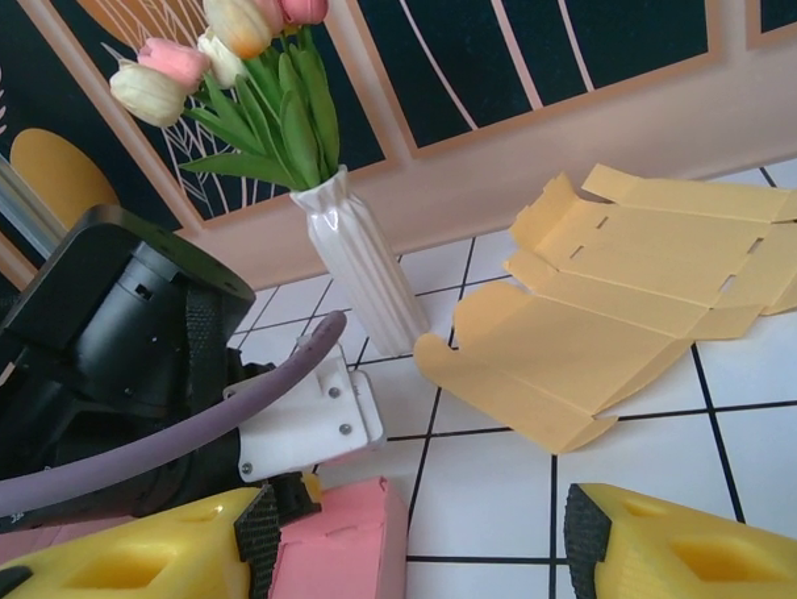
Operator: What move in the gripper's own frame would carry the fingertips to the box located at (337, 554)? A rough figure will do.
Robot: Left 5 cm; down 23 cm; forward 18 cm
